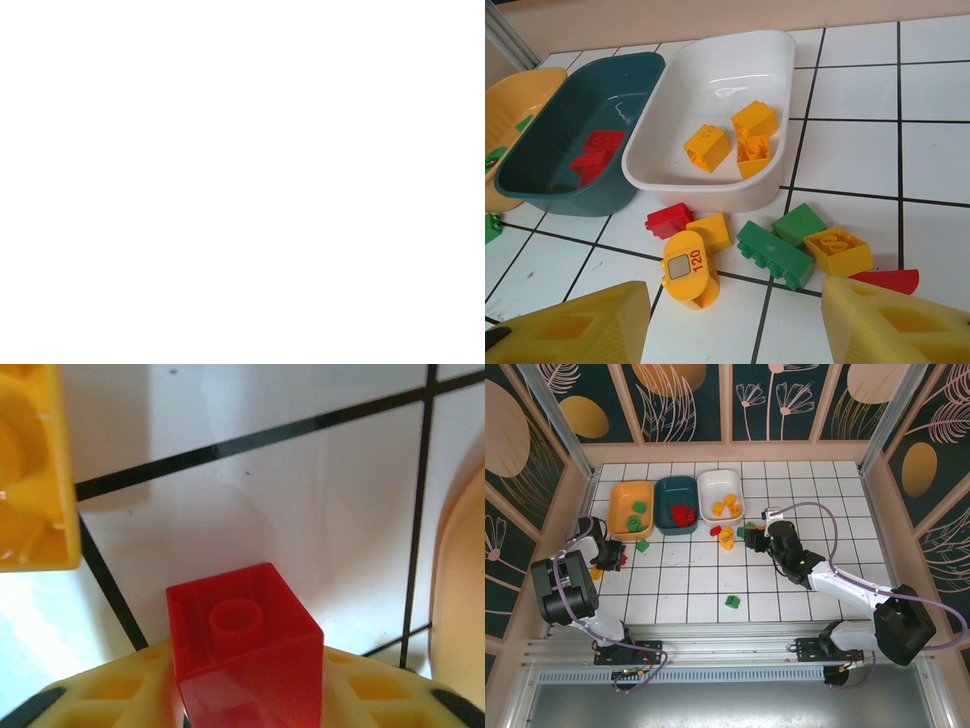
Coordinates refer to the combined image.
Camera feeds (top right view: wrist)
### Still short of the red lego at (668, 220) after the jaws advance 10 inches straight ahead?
No

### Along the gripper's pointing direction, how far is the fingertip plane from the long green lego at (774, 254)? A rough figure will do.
12 centimeters

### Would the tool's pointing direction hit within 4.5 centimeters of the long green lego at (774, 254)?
No

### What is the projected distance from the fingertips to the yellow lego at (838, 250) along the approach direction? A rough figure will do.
11 centimeters

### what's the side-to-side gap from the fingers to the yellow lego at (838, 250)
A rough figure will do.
8 centimeters right

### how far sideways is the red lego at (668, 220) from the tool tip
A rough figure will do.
6 centimeters left

